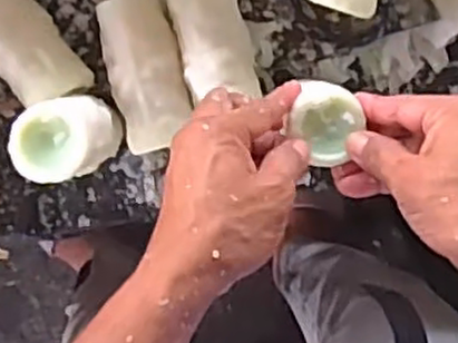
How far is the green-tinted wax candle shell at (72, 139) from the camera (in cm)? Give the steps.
Opposite edges: (8, 139), (122, 139)
True size ≈ 7.8 cm
Apparent size = 122 - 8 = 114 px
Focal length ≈ 800 px
Depth = focal length · true size / apparent size = 800 · 7.8 / 114 = 54.7 cm
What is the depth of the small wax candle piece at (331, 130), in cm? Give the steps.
Opposite edges: (326, 82), (326, 169)
True size ≈ 5.5 cm
Apparent size = 169 - 82 = 87 px
Depth = focal length · true size / apparent size = 800 · 5.5 / 87 = 50.6 cm
